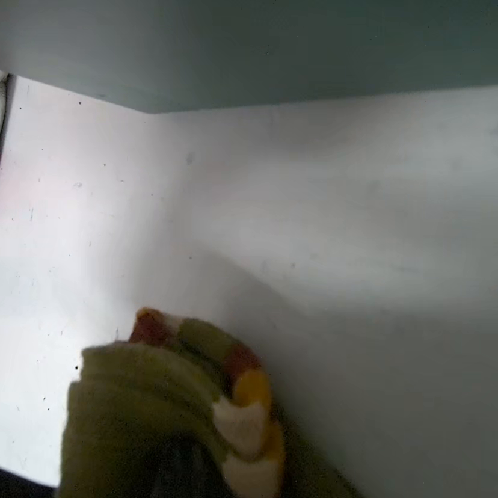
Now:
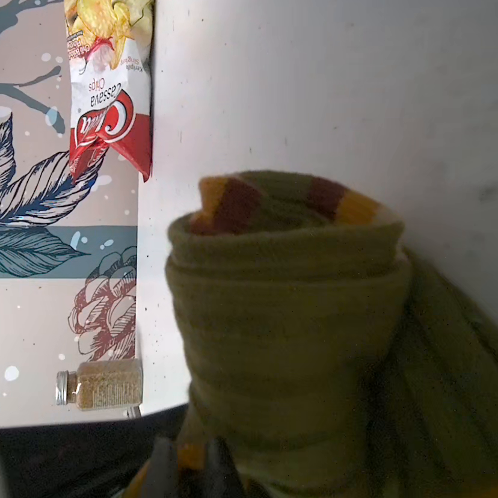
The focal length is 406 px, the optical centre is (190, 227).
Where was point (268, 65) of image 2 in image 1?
[153, 255]
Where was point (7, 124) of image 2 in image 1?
out of view
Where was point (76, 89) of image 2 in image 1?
out of view
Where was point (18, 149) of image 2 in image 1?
out of view
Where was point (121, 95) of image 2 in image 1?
out of view
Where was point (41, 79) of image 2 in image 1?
out of view
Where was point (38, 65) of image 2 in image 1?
out of view
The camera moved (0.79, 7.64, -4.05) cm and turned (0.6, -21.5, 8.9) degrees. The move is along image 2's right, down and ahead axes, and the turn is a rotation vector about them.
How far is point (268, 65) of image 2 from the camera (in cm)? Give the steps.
Same point in image 1: (153, 255)
Lens distortion: small, but non-square pixels can throw off triangulation
Depth ≈ 18.1 cm
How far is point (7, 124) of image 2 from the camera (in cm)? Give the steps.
Same point in image 1: out of view, so can't triangulate
Depth ≈ 64.7 cm
